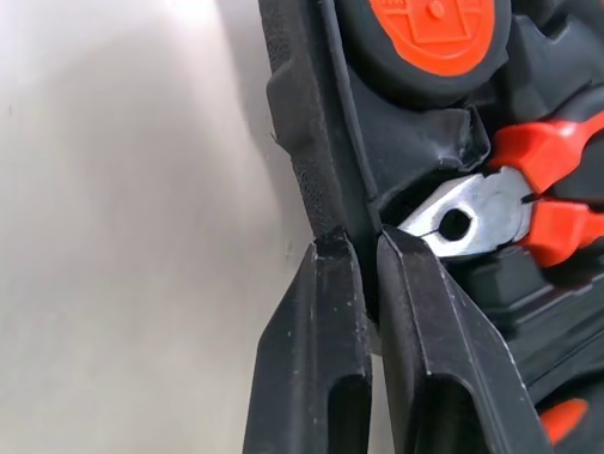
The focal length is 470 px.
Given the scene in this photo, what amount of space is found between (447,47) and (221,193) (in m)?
0.06

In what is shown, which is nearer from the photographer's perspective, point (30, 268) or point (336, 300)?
point (336, 300)

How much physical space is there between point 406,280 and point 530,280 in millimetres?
57

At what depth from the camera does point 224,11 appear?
0.12 metres

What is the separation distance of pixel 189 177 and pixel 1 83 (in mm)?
42

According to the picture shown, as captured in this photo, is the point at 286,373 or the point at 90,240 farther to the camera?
the point at 90,240

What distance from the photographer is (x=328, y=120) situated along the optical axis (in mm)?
93

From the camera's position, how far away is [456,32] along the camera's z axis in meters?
0.10

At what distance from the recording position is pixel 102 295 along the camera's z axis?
0.341 ft

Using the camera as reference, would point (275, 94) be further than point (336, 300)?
Yes

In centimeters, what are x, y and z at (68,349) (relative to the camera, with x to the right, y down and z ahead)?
(-4.9, 2.6, 10.1)

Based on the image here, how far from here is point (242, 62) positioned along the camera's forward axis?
0.374 ft

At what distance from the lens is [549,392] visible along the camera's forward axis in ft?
0.39

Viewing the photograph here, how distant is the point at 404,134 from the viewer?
0.348 feet

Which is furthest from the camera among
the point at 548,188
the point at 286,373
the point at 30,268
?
the point at 548,188

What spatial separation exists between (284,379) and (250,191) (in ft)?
0.21

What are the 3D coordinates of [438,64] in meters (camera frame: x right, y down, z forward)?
(0.030, -0.036, 0.101)

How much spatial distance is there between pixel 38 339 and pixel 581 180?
139 millimetres

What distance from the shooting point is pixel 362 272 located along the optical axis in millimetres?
94

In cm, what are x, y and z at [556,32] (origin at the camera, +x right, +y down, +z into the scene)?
(7.0, -5.3, 12.4)

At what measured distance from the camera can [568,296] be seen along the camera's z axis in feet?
0.38

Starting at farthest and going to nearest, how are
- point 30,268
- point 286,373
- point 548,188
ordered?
point 548,188, point 30,268, point 286,373
